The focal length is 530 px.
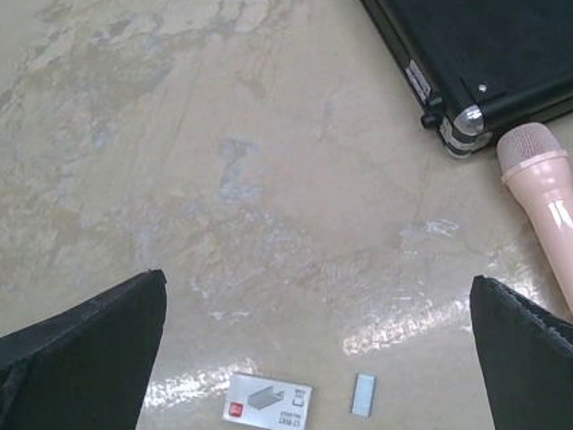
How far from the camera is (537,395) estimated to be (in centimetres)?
9.6

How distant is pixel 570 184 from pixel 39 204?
0.401 metres

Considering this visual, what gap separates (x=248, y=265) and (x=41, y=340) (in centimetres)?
29.6

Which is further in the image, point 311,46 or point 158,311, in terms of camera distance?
point 311,46

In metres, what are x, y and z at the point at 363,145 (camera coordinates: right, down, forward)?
(0.063, -0.056, 0.418)

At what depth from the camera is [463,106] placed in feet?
1.159

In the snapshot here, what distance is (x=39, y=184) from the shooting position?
1.431ft

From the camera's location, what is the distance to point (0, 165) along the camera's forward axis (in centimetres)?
44.6

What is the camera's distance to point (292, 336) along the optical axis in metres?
0.372

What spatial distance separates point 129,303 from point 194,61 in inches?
14.71

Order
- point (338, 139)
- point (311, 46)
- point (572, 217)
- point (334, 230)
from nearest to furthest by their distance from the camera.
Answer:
1. point (572, 217)
2. point (334, 230)
3. point (338, 139)
4. point (311, 46)

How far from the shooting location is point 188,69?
1.513ft

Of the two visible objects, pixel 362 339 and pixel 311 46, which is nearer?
pixel 362 339

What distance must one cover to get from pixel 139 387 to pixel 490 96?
0.306 meters

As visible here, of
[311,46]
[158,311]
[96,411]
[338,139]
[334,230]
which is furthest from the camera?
[311,46]

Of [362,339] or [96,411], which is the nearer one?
[96,411]

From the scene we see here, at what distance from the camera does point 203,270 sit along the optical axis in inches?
15.60

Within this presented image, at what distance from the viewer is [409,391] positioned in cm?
35.0

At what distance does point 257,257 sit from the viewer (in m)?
0.395

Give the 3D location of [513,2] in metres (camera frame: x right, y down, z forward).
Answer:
(0.173, -0.163, 0.378)

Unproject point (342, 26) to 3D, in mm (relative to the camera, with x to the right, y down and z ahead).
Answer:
(50, -169, 462)

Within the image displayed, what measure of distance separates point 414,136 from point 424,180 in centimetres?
4.0

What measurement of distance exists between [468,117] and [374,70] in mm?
118
